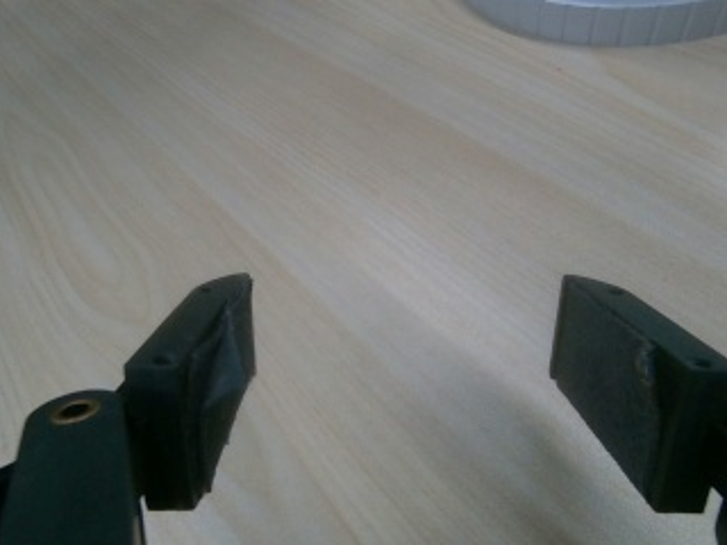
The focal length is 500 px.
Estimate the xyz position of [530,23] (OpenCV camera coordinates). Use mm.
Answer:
(67, -100, 198)

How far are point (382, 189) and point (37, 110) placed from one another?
196 mm

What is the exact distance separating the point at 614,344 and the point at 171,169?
184mm

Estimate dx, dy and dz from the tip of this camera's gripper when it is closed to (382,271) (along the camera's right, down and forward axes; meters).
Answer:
(-0.001, -0.007, 0.049)

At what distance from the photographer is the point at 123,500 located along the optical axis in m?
0.050

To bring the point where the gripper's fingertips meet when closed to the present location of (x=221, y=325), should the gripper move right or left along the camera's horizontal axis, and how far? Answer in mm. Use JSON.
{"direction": "left", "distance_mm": 31}

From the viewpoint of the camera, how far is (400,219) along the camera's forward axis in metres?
0.170

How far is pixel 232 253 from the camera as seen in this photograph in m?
0.178

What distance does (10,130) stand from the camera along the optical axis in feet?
0.808

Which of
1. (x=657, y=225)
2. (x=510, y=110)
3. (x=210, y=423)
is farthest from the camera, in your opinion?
(x=510, y=110)

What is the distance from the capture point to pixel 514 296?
0.485 ft

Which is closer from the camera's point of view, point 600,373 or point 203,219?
point 600,373

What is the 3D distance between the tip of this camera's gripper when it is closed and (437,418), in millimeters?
42

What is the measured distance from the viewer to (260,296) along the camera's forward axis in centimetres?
16.7

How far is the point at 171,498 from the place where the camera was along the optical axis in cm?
6.9

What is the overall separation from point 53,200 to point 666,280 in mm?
235

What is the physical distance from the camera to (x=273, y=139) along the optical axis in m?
0.202

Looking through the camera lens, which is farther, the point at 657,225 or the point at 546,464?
the point at 657,225

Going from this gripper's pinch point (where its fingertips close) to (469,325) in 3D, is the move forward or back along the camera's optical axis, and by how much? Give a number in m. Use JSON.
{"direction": "forward", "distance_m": 0.034}

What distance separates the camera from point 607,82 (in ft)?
0.593

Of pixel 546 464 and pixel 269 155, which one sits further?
pixel 269 155

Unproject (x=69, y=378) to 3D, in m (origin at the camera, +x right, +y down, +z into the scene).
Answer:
(-0.100, 0.036, 0.166)

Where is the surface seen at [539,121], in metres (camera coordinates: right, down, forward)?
(0.064, -0.055, 0.178)

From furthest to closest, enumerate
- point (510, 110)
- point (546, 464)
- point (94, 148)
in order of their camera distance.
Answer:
1. point (94, 148)
2. point (510, 110)
3. point (546, 464)

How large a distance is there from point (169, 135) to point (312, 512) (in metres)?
0.169

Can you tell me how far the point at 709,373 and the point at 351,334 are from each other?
100mm
